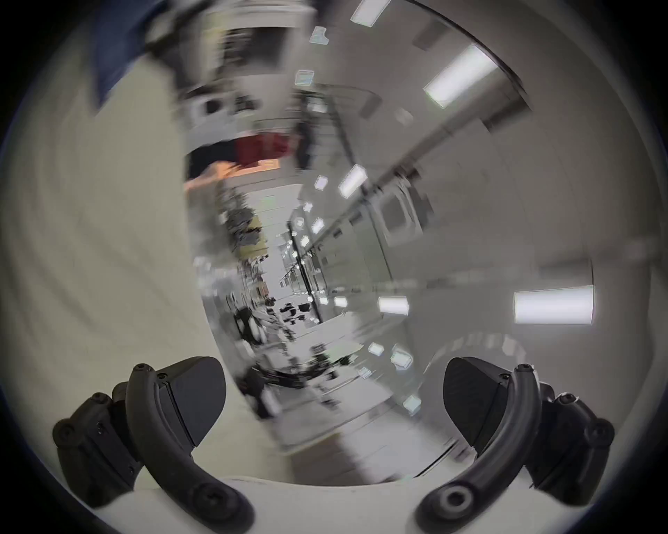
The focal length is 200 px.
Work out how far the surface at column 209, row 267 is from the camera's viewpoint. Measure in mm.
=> Approximately 2985 mm.
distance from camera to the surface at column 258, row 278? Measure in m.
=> Approximately 7.237 m.
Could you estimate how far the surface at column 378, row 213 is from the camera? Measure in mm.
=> Approximately 3944 mm.
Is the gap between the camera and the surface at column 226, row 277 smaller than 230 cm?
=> No.
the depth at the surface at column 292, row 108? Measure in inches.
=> Approximately 237.3 in.
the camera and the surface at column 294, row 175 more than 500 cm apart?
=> Yes.
